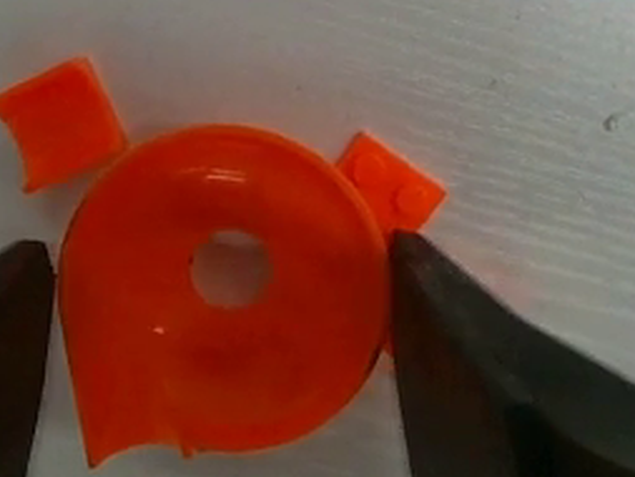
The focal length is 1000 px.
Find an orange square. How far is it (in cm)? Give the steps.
Pixel: (61, 121)
Opposite edges: (35, 78), (81, 172)
Apparent size = sqrt((81 - 35)**2 + (172 - 78)**2) = 105 px
Real size ~ 1.6 cm
Depth = focal length * real size / apparent size = 1000 * 1.6 / 105 = 15.2 cm
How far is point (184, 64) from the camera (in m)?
0.154
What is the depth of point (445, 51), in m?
0.150
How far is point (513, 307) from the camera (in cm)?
15.4
